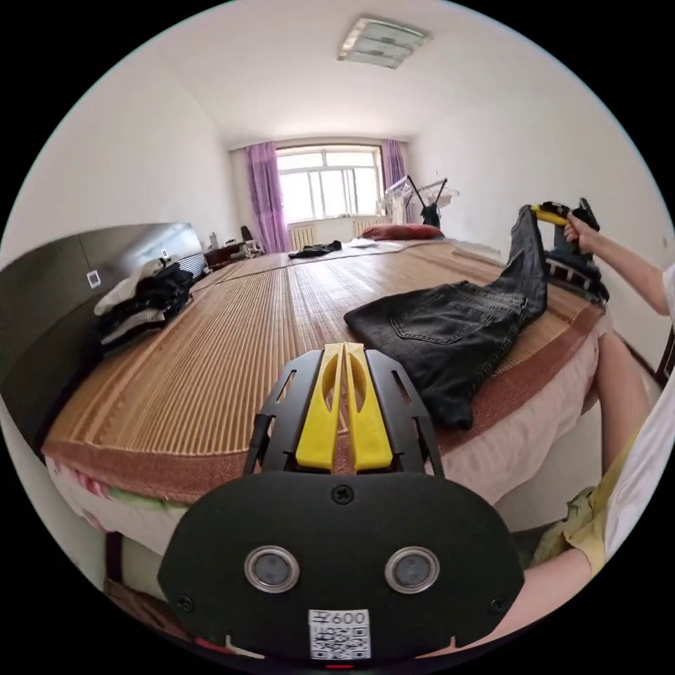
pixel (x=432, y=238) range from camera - 2.10 meters
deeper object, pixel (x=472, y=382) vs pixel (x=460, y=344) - pixel (x=460, y=344)
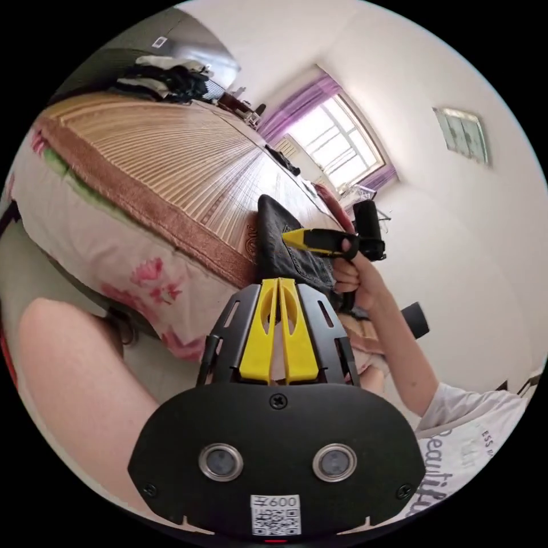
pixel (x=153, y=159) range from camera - 0.27 meters
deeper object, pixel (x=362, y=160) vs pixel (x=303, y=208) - pixel (x=362, y=160)
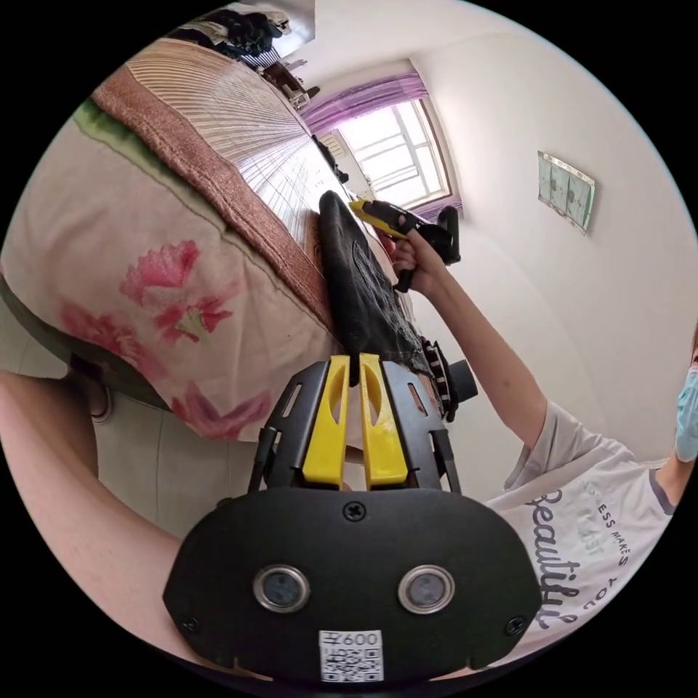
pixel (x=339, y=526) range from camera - 0.04 meters
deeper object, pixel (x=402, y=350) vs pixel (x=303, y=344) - pixel (x=402, y=350)
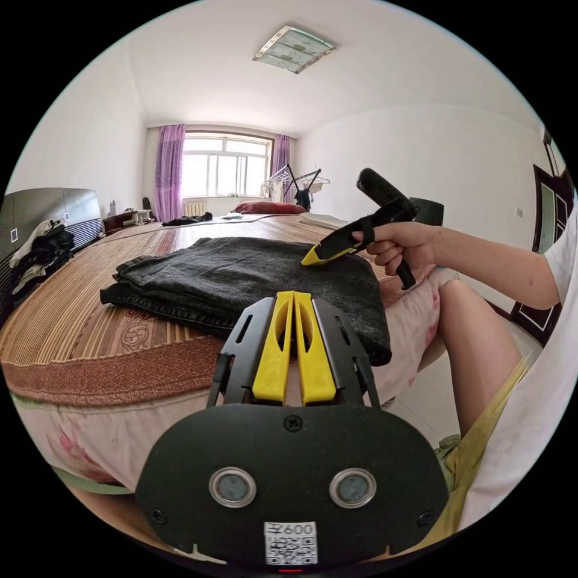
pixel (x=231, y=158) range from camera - 4.61 meters
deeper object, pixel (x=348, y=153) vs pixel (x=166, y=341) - pixel (x=348, y=153)
